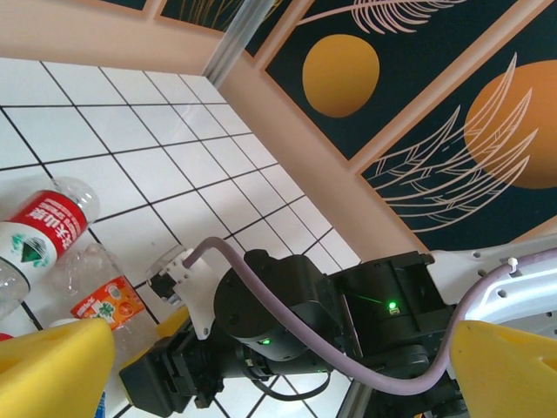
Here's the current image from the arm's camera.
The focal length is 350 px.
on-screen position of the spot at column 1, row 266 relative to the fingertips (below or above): Above.
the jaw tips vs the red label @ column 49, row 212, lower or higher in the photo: Lower.
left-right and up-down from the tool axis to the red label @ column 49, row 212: 225 millimetres to the left, 77 millimetres down.
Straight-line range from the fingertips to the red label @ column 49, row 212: 328 millimetres.
